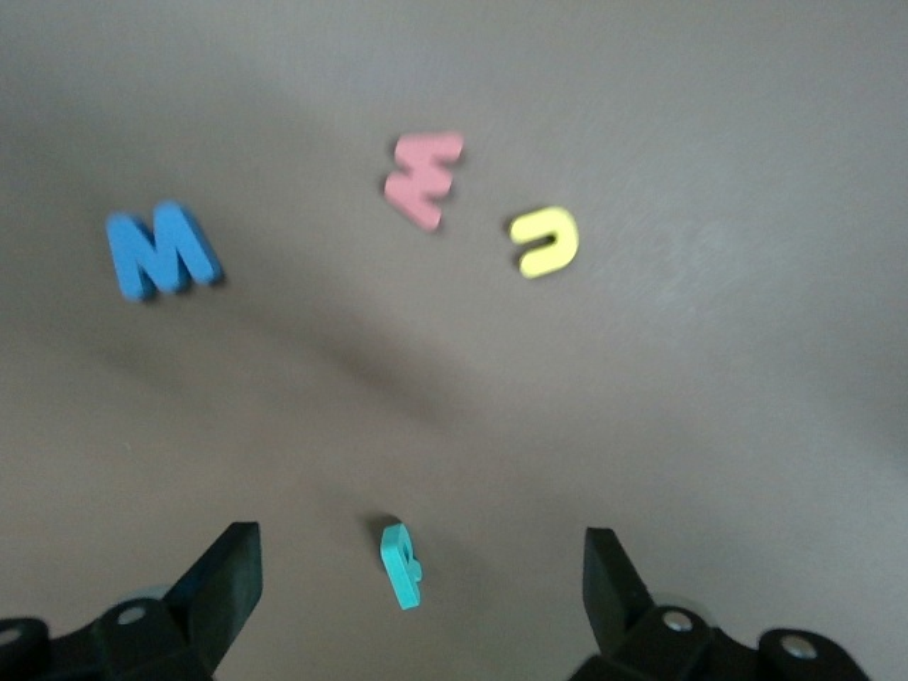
How long is the red letter at column 424, row 176 at its longest point? At full length, the red letter at column 424, row 176 measures close to 3 cm.
Who's closer to the camera, the red letter at column 424, row 176 or the tiny teal letter at column 400, row 562? In the depth comparison of the red letter at column 424, row 176 and the tiny teal letter at column 400, row 562, the closer one is the red letter.
